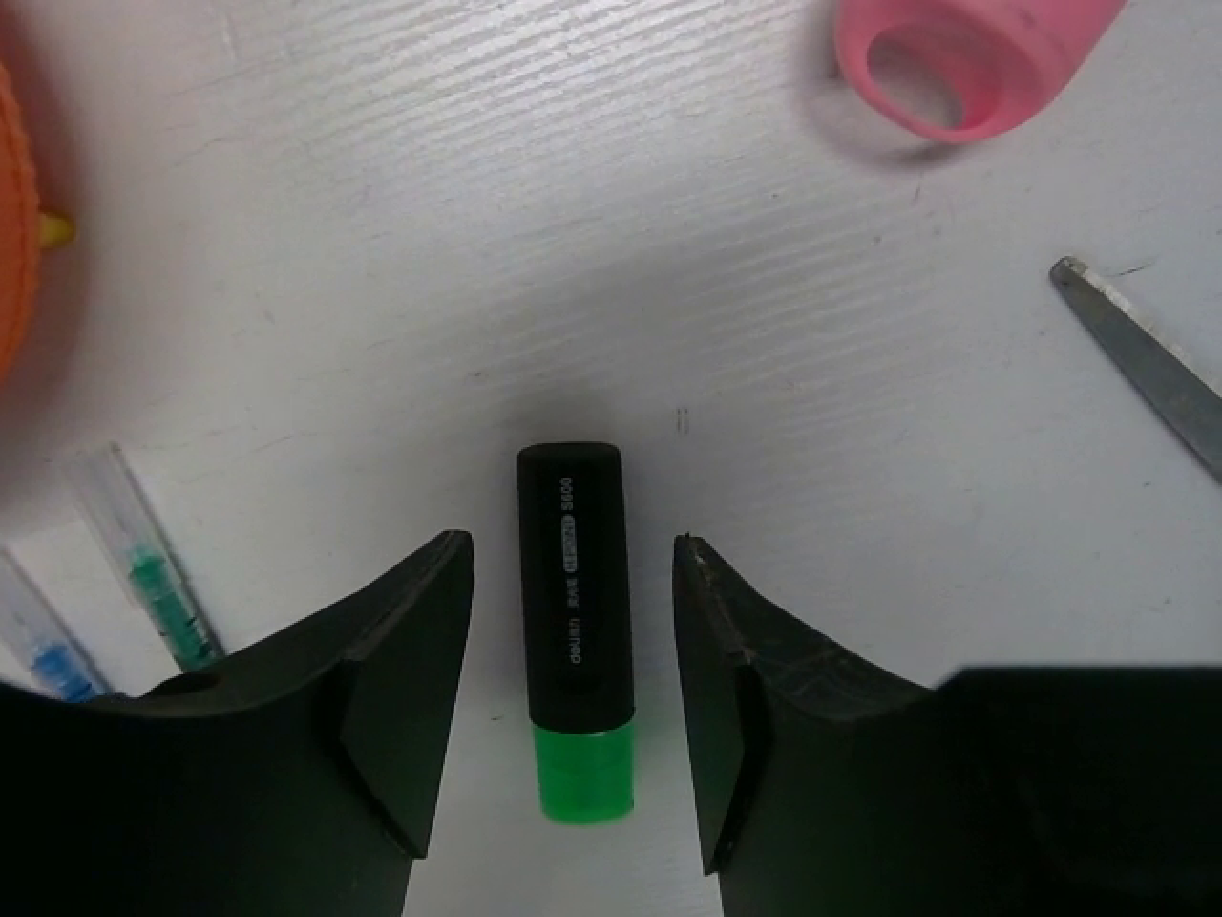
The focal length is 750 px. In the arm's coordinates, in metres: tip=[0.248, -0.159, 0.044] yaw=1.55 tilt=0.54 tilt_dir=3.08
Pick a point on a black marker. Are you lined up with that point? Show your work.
Black marker: at (569, 482)
Going straight down, the gripper lands at: (571, 503)
Offset right in the image ≈ 0.000 m
Offset up in the image ≈ 0.005 m
Image right, in the arm's axes = (cos(yaw), sin(yaw)) = (cos(1.55), sin(1.55)) = (0.021, 1.000)
Image up, in the arm's axes = (-sin(yaw), cos(yaw)) = (-1.000, 0.021)
Move = offset right × image right + offset up × image up = 0.000 × (0.021, 1.000) + 0.005 × (-1.000, 0.021) = (-0.005, 0.000) m
Goal = tip + move = (0.248, -0.159) + (-0.005, 0.000) = (0.243, -0.159) m
Length of the move = √((-0.005)² + 0.000²) = 0.005 m
Lined up (within 0.02 m)? 0.005 < 0.02, so yes
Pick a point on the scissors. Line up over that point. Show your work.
Scissors: at (1156, 367)
Going straight down, the gripper lands at: (571, 503)
Offset right in the image ≈ 0.132 m
Offset up in the image ≈ 0.030 m
Image right, in the arm's axes = (cos(yaw), sin(yaw)) = (cos(1.55), sin(1.55)) = (0.021, 1.000)
Image up, in the arm's axes = (-sin(yaw), cos(yaw)) = (-1.000, 0.021)
Move = offset right × image right + offset up × image up = 0.132 × (0.021, 1.000) + 0.030 × (-1.000, 0.021) = (-0.027, 0.133) m
Goal = tip + move = (0.248, -0.159) + (-0.027, 0.133) = (0.221, -0.026) m
Length of the move = √((-0.027)² + 0.133²) = 0.136 m
Lined up already (within 0.02 m)? 0.136 ≥ 0.02, so no
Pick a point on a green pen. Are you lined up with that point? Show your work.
Green pen: at (111, 501)
Going straight down, the gripper lands at: (571, 503)
Offset right in the image ≈ -0.111 m
Offset up in the image ≈ -0.002 m
Image right, in the arm's axes = (cos(yaw), sin(yaw)) = (cos(1.55), sin(1.55)) = (0.021, 1.000)
Image up, in the arm's axes = (-sin(yaw), cos(yaw)) = (-1.000, 0.021)
Move = offset right × image right + offset up × image up = -0.111 × (0.021, 1.000) + (-0.002) × (-1.000, 0.021) = (0.000, -0.111) m
Goal = tip + move = (0.248, -0.159) + (0.000, -0.111) = (0.248, -0.270) m
Length of the move = √(0.000² + (-0.111)²) = 0.111 m
Lined up (within 0.02 m)? 0.111 ≥ 0.02, so no
